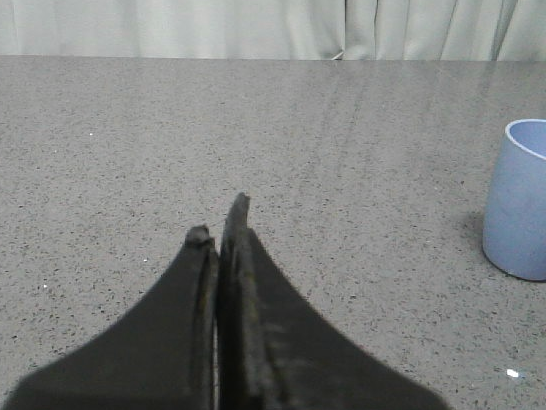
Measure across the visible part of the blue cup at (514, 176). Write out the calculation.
Actual span ≈ 11.6 cm
Opposite edges: (514, 121), (514, 275)
Apparent span = 275 − 121 = 154 px
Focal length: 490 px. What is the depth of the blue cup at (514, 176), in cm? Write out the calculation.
Distance = focal length × actual span / apparent span = 490 × 11.6 / 154 = 36.9 cm
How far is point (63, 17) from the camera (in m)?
0.75
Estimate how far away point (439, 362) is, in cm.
30.6
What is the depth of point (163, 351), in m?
0.06
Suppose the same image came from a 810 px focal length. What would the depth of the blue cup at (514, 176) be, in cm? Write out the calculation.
Distance = focal length × actual span / apparent span = 810 × 11.6 / 154 = 61.0 cm
